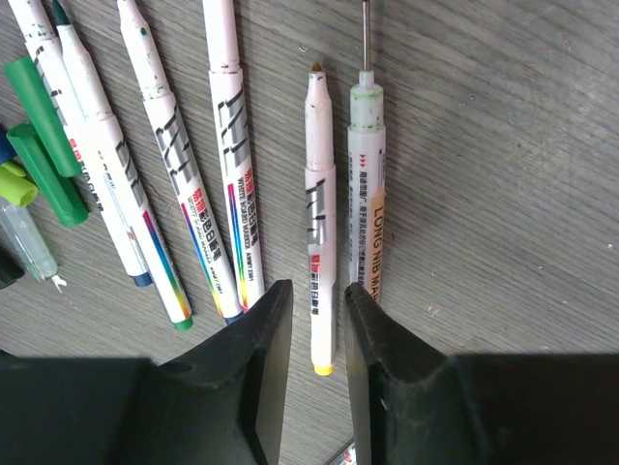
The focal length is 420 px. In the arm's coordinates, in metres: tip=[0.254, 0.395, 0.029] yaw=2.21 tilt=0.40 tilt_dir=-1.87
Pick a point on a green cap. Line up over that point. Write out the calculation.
Green cap: pixel (22, 75)
Where the gripper would land: (320, 275)
Gap right in the image ≈ -0.099 m
Gap up in the image ≈ 0.068 m
Image right, in the arm's axes = (cos(yaw), sin(yaw)) = (cos(2.21), sin(2.21)) = (-0.597, 0.803)
Image up, in the arm's axes = (-sin(yaw), cos(yaw)) = (-0.803, -0.597)
Move = gap right × image right + gap up × image up = -0.099 × (-0.597, 0.803) + 0.068 × (-0.803, -0.597) = (0.004, -0.120) m
Target = tip + move = (0.254, 0.395) + (0.004, -0.120) = (0.258, 0.275) m
Distance to move = √(0.004² + (-0.120)²) = 0.120 m
Lined up already (within 0.02 m)? 0.120 ≥ 0.02, so no
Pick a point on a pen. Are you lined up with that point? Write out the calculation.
Pen: pixel (170, 135)
Where the gripper would land: (320, 275)
Gap right in the image ≈ -0.050 m
Gap up in the image ≈ 0.051 m
Image right, in the arm's axes = (cos(yaw), sin(yaw)) = (cos(2.21), sin(2.21)) = (-0.597, 0.803)
Image up, in the arm's axes = (-sin(yaw), cos(yaw)) = (-0.803, -0.597)
Move = gap right × image right + gap up × image up = -0.050 × (-0.597, 0.803) + 0.051 × (-0.803, -0.597) = (-0.011, -0.071) m
Target = tip + move = (0.254, 0.395) + (-0.011, -0.071) = (0.243, 0.324) m
Distance to move = √((-0.011)² + (-0.071)²) = 0.072 m
Lined up (within 0.02 m)? 0.072 ≥ 0.02, so no
